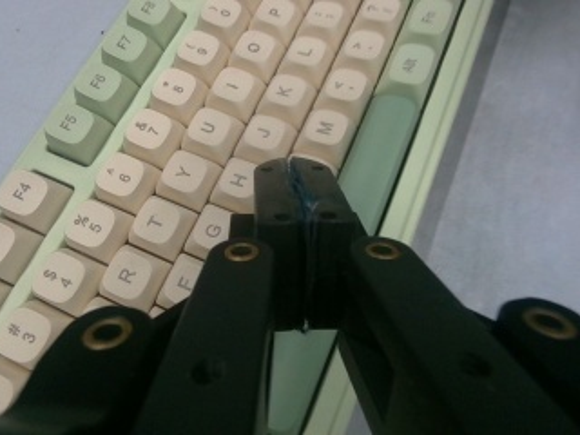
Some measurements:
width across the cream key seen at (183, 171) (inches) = 0.6
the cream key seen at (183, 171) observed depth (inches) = 5.2
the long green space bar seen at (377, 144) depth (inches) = 5.2
